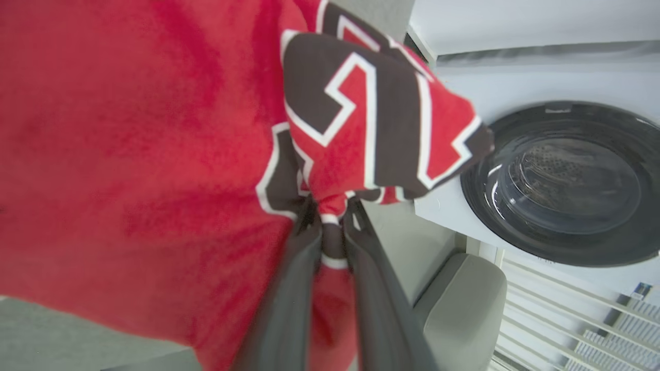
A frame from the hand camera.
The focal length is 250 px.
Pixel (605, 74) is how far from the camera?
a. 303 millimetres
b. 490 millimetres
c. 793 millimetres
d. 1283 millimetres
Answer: b
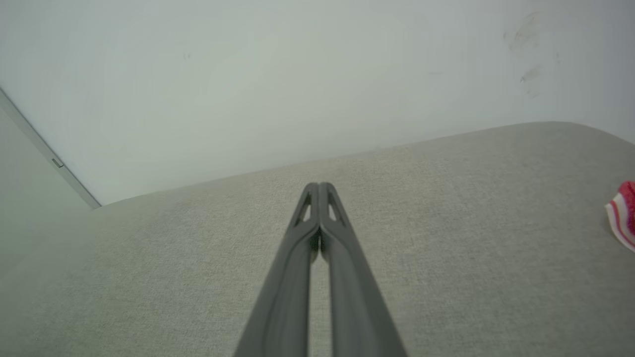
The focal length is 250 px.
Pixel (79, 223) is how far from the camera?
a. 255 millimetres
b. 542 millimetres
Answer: b
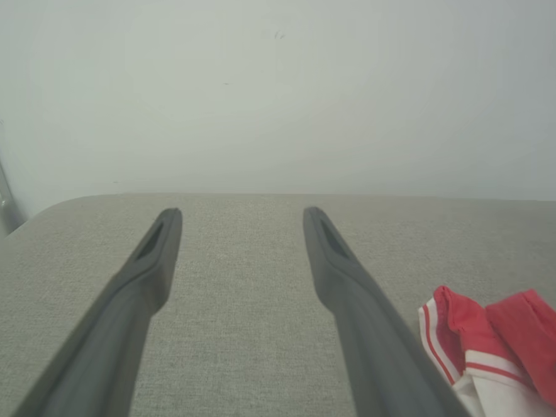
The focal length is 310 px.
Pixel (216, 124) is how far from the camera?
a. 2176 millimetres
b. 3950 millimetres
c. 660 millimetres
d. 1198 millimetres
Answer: c
